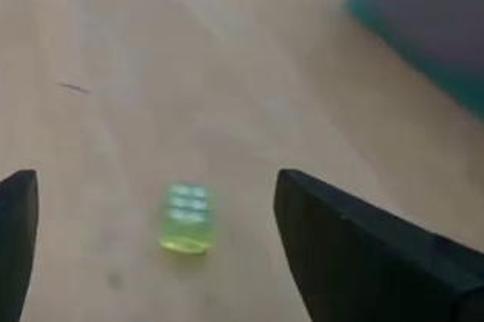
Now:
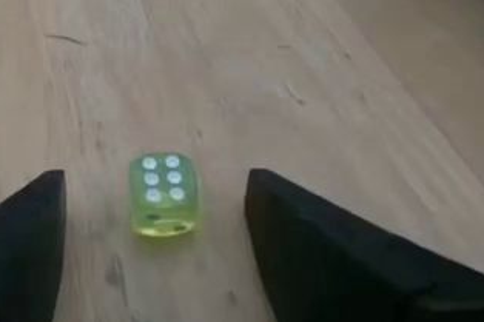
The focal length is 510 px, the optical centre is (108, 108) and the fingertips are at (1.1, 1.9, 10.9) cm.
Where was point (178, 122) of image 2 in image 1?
[165, 160]
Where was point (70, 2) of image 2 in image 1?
[75, 57]
